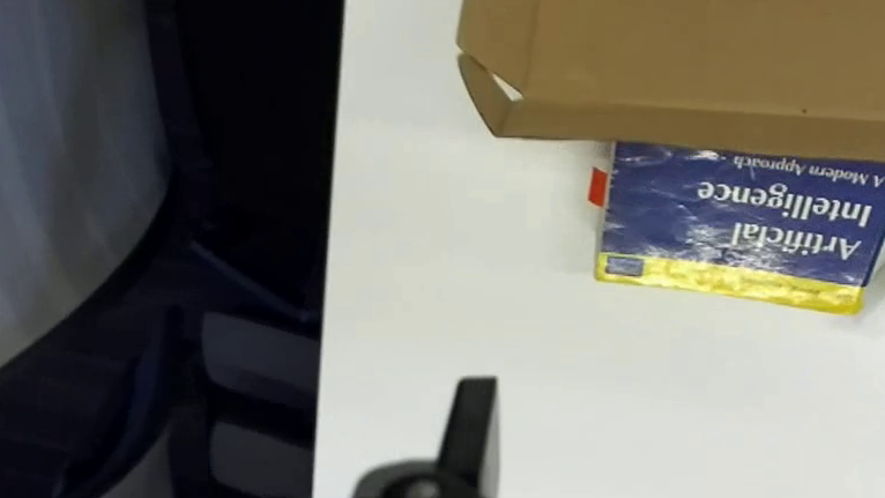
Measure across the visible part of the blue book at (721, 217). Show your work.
Physical span ≈ 18.0 cm
Opposite edges: (606, 202), (883, 240)
Span in the image = √((883 - 606)² + (240 - 202)²) = 280 px
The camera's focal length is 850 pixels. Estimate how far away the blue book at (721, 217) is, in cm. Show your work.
Distance = focal length · physical span / span in the image = 850 · 18.0 / 280 = 54.6 cm
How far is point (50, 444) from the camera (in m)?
1.918
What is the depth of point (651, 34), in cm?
41.6
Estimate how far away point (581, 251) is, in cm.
62.3
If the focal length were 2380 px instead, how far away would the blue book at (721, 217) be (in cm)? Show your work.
Distance = focal length · physical span / span in the image = 2380 · 18.0 / 280 = 153.0 cm
